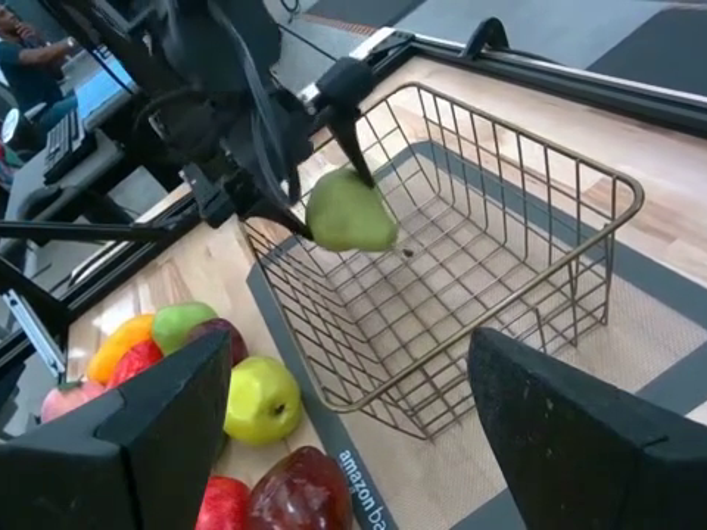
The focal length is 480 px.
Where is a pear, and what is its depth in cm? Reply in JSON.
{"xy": [349, 214], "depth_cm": 42.7}
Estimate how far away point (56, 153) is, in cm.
128.2
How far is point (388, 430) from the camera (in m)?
0.383
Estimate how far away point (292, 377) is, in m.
0.432
